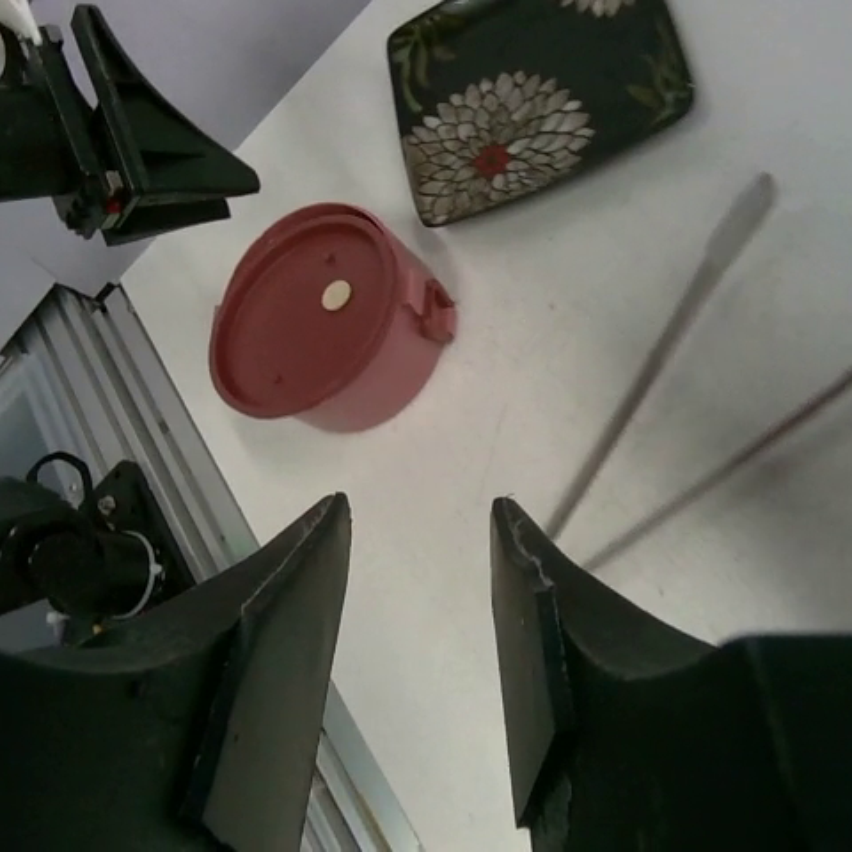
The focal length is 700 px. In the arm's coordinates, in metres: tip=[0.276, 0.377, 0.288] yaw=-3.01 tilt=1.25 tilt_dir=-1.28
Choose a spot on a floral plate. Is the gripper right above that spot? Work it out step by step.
Floral plate: at (520, 93)
Spot straight below the gripper: (648, 609)
Gap right in the picture ≈ -0.052 m
Gap up in the picture ≈ 0.354 m
Picture right, in the arm's axes = (cos(yaw), sin(yaw)) = (cos(-3.01), sin(-3.01)) = (-0.991, -0.131)
Picture up, in the arm's axes = (-sin(yaw), cos(yaw)) = (0.131, -0.991)
Move = gap right × picture right + gap up × picture up = -0.052 × (-0.991, -0.131) + 0.354 × (0.131, -0.991) = (0.098, -0.344) m
Goal = tip + move = (0.276, 0.377) + (0.098, -0.344) = (0.374, 0.033) m
Length of the move = √(0.098² + (-0.344)²) = 0.358 m
Lined up (within 0.02 m)? 0.358 ≥ 0.02, so no
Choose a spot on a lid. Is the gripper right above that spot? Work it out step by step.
Lid: at (311, 300)
Spot straight below the gripper: (648, 609)
Gap right in the picture ≈ -0.182 m
Gap up in the picture ≈ 0.194 m
Picture right, in the arm's axes = (cos(yaw), sin(yaw)) = (cos(-3.01), sin(-3.01)) = (-0.991, -0.131)
Picture up, in the arm's axes = (-sin(yaw), cos(yaw)) = (0.131, -0.991)
Move = gap right × picture right + gap up × picture up = -0.182 × (-0.991, -0.131) + 0.194 × (0.131, -0.991) = (0.206, -0.168) m
Goal = tip + move = (0.276, 0.377) + (0.206, -0.168) = (0.482, 0.209) m
Length of the move = √(0.206² + (-0.168)²) = 0.266 m
Lined up (within 0.02 m)? 0.266 ≥ 0.02, so no
